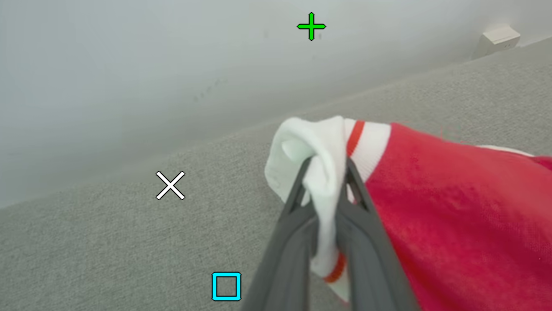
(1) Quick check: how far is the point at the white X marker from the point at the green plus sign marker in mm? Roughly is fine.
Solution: approximately 339 mm
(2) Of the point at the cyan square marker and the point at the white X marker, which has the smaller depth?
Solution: the point at the cyan square marker
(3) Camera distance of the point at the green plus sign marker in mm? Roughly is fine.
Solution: approximately 454 mm
